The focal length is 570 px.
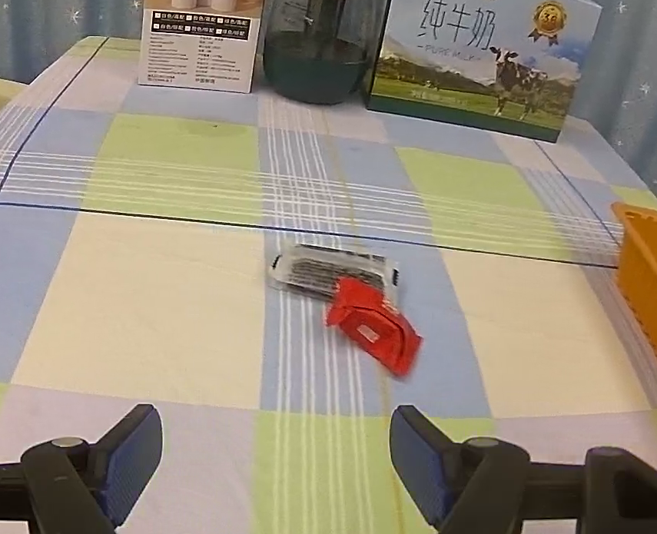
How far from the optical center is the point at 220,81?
2.070 ft

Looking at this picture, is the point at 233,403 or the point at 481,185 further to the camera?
the point at 481,185

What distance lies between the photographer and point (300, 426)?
314mm

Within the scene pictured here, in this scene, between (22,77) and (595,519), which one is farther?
(22,77)

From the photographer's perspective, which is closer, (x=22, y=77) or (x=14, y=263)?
(x=14, y=263)

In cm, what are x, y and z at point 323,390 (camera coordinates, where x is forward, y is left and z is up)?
(33.8, 0.3, -7.3)

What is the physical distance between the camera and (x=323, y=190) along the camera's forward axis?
0.505 m

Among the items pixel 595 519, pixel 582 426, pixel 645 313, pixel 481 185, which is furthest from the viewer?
pixel 481 185

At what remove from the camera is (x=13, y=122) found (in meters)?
0.499

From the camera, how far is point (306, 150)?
563mm

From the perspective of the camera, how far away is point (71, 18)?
3.149 feet

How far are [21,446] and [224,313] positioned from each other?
157 mm

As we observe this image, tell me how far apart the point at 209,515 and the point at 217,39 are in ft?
1.684

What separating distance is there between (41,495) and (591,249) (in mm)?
554

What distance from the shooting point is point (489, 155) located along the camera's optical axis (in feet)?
2.122

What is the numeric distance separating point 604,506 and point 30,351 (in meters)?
0.322

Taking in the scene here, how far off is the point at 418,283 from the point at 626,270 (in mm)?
207

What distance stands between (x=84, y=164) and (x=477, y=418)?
37.8cm

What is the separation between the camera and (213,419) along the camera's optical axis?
0.304m

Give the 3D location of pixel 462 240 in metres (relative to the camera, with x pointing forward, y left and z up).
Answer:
(0.492, -0.117, 0.023)

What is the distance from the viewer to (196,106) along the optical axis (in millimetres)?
594

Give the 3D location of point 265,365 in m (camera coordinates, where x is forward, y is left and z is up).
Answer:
(0.344, 0.038, -0.060)

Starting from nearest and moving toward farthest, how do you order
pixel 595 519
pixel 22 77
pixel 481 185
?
1. pixel 595 519
2. pixel 481 185
3. pixel 22 77
